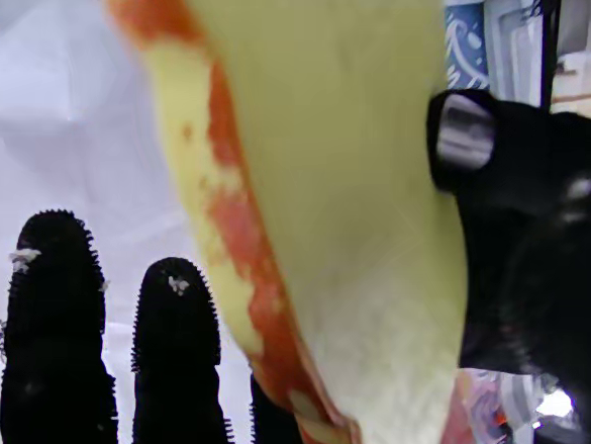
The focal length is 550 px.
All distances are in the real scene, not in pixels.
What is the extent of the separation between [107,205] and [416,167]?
2.503 feet

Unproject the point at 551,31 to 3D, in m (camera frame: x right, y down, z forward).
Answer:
(0.544, -0.409, 1.398)

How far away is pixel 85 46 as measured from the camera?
83.6 cm

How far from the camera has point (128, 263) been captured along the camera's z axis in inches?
31.86

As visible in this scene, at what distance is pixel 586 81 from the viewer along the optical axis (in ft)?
8.857

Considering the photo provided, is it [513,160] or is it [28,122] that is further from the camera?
[28,122]

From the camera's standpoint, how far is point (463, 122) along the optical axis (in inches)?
5.08

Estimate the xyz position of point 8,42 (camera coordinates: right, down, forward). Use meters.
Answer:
(-0.418, -0.264, 0.770)

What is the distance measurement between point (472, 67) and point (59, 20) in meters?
0.866

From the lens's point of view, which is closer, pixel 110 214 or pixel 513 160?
pixel 513 160

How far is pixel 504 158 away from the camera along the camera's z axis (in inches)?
5.28

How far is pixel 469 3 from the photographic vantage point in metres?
1.307

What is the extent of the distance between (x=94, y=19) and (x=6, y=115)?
20.6 centimetres

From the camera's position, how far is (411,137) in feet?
0.385

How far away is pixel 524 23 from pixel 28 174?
43.89 inches

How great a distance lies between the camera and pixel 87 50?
0.838 metres

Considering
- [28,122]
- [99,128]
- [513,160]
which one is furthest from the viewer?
[99,128]

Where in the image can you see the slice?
(317, 164)
